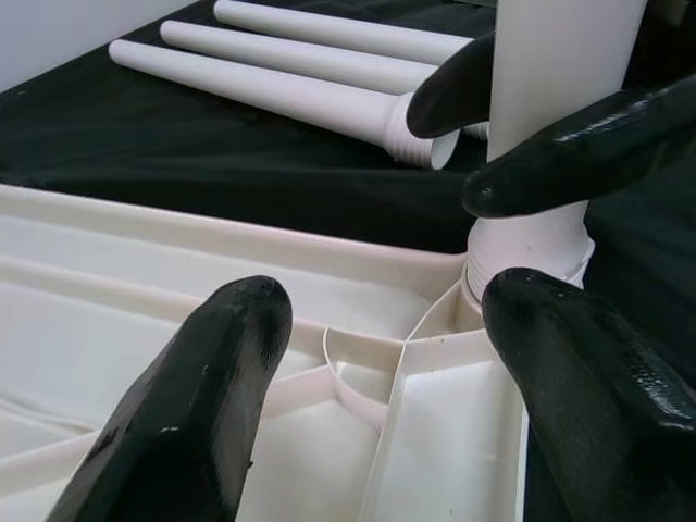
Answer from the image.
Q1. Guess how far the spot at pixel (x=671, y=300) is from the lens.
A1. The spot at pixel (x=671, y=300) sits about 7.9 in away.

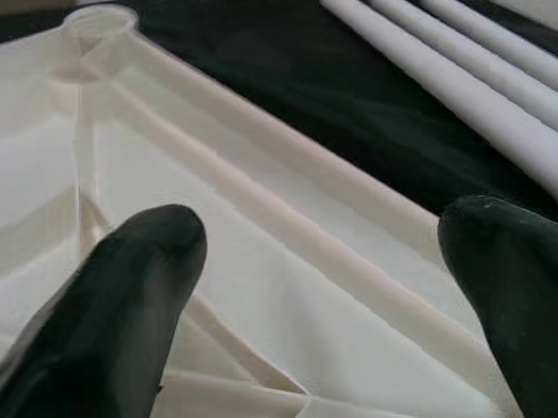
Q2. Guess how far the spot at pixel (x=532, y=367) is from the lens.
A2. The spot at pixel (x=532, y=367) sits about 2.8 in away.

